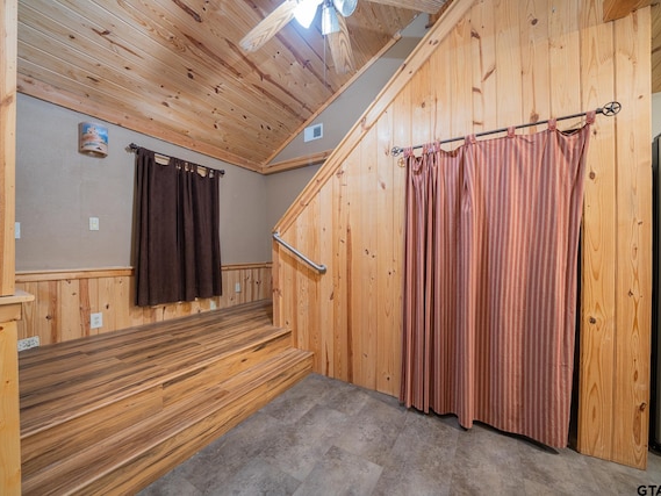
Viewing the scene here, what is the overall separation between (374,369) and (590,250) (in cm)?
149

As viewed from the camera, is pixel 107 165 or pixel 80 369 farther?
pixel 107 165

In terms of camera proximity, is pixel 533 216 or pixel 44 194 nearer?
pixel 533 216

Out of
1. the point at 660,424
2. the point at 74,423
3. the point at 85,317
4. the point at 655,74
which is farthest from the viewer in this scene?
the point at 85,317

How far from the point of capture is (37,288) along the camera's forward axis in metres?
2.01

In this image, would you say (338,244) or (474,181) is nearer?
(474,181)

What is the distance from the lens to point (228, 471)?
1.26 metres

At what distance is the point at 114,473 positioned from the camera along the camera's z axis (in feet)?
3.51

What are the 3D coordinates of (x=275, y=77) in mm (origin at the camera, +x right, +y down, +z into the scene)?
(-617, -1912, 2880)

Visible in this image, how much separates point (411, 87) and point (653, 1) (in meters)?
1.12

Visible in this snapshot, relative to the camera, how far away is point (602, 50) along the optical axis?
4.56 ft

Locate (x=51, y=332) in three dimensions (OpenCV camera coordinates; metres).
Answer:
(-2.32, 0.70, 2.07)

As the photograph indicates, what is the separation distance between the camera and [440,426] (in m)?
1.62

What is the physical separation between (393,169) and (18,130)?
2.87 m

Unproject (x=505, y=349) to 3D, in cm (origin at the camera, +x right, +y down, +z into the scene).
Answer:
(99, 57, 151)

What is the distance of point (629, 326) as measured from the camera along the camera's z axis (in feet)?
4.40

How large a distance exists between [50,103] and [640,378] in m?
4.29

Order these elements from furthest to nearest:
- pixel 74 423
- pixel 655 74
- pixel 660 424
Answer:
pixel 655 74 > pixel 660 424 > pixel 74 423

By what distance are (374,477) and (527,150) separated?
73.3 inches

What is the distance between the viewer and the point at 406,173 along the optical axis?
1803 millimetres

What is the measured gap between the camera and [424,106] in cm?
181

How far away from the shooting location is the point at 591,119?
1.36 m

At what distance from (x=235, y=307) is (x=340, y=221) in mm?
2217
